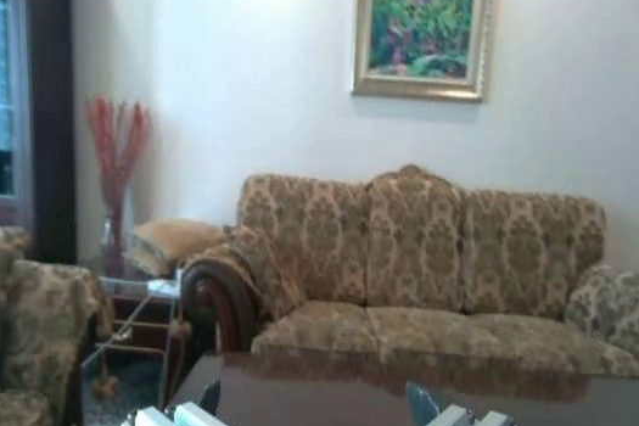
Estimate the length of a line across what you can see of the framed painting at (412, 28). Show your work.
Actual span ≈ 79.8 cm
Edges: (357, 26), (488, 33)
Span in the image = √((488 − 357)² + (33 − 26)²) = 131 px
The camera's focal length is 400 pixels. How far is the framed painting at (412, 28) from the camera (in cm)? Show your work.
Depth = focal length × actual span ÷ span in the image = 400 × 79.8 ÷ 131 = 243.7 cm
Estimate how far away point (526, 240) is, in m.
2.175
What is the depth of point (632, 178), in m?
2.434
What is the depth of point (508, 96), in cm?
245.2
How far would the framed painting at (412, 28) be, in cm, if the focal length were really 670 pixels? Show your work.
Depth = focal length × actual span ÷ span in the image = 670 × 79.8 ÷ 131 = 408.1 cm
